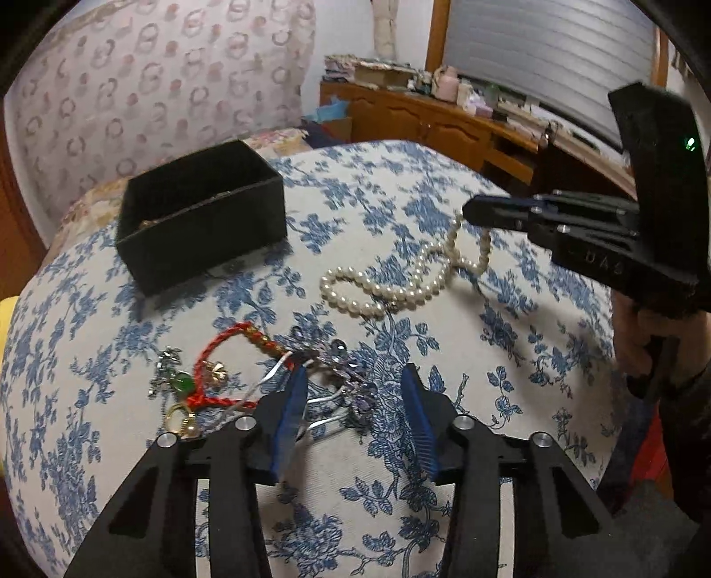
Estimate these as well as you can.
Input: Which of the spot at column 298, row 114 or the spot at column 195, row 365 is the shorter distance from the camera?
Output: spot at column 195, row 365
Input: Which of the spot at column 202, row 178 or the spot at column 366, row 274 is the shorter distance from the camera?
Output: spot at column 366, row 274
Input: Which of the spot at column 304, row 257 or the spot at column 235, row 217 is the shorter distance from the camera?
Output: spot at column 235, row 217
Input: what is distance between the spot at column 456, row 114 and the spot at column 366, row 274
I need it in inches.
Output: 53.9
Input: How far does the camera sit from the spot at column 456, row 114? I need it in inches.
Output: 42.1
